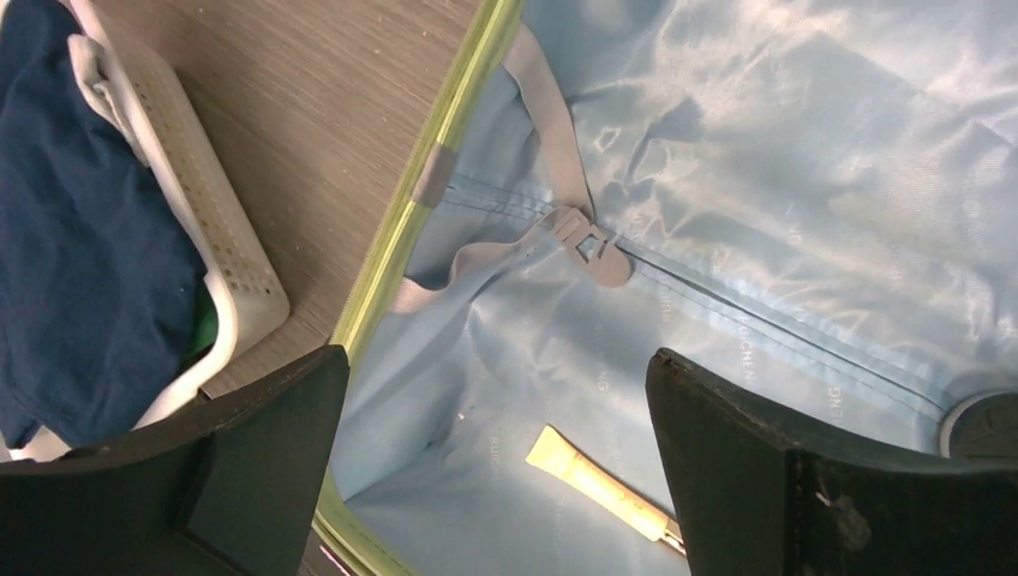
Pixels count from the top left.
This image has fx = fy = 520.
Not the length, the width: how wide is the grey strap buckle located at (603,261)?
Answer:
2.7 cm
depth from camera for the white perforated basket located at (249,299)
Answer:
37.4 cm
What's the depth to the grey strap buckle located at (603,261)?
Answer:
33.8 cm
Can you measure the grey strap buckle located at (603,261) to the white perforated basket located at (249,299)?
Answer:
25.2 cm
